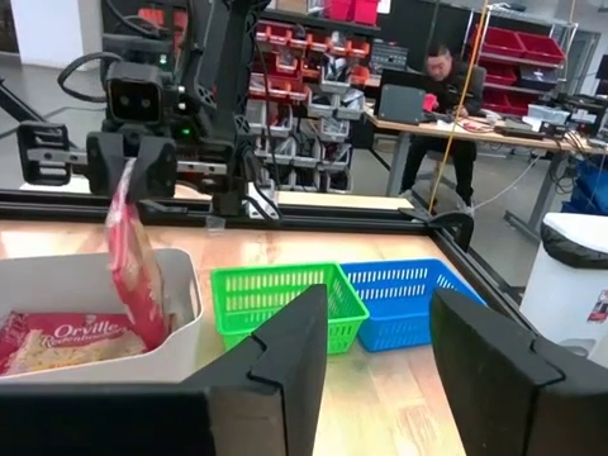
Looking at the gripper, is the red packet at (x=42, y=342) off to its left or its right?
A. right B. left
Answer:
B.
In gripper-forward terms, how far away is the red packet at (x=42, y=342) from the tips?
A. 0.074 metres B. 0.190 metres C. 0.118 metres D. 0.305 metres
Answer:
B.
